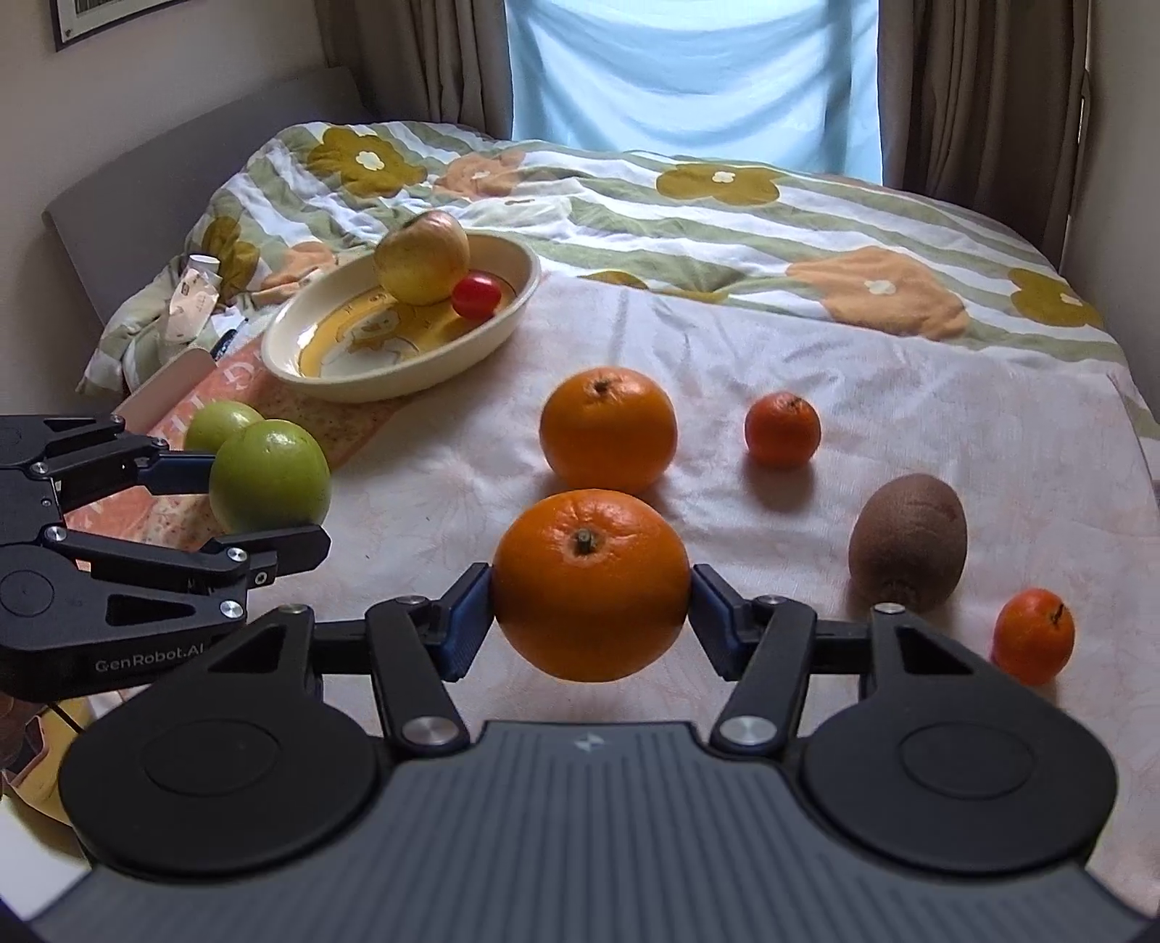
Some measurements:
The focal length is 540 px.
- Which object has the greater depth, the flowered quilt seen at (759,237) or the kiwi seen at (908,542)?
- The flowered quilt.
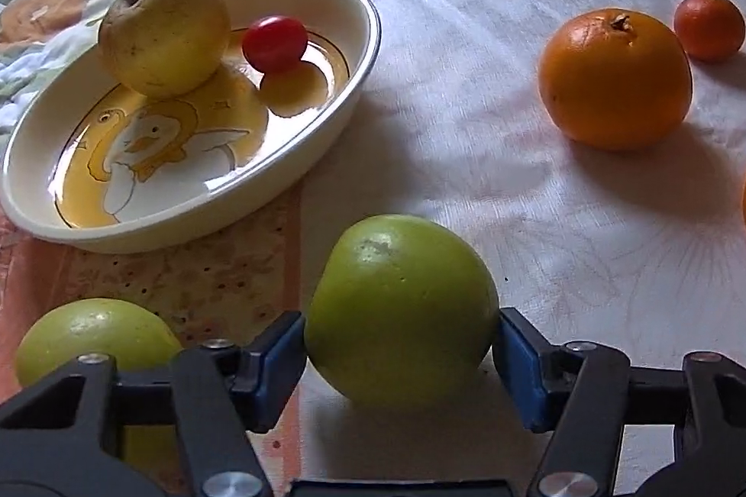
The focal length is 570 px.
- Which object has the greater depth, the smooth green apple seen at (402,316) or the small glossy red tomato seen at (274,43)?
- The small glossy red tomato.
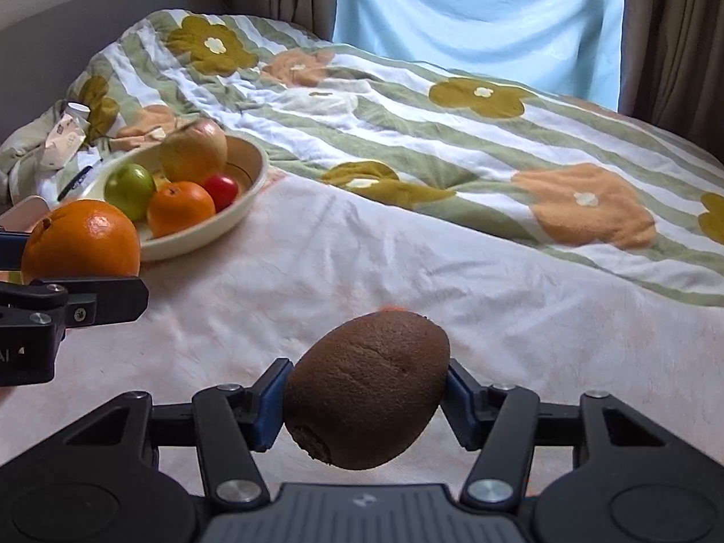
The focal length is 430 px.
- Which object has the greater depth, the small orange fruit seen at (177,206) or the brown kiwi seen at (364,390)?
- The small orange fruit.
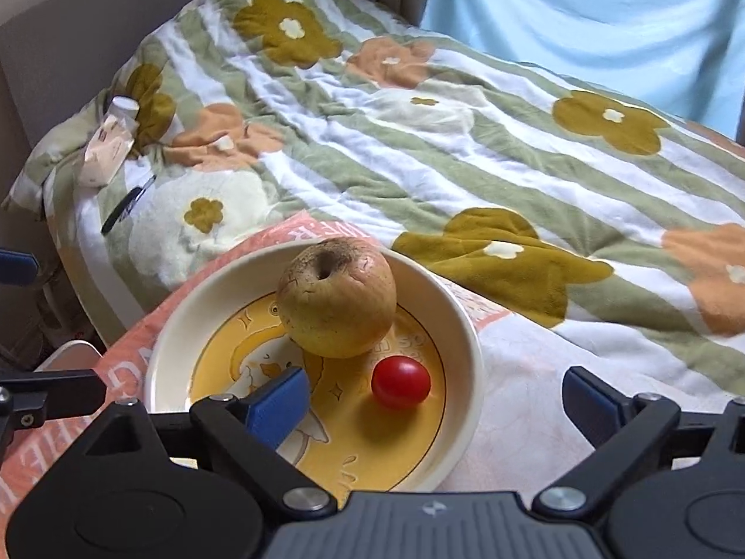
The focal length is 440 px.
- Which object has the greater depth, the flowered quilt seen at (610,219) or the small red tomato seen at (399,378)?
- The flowered quilt.
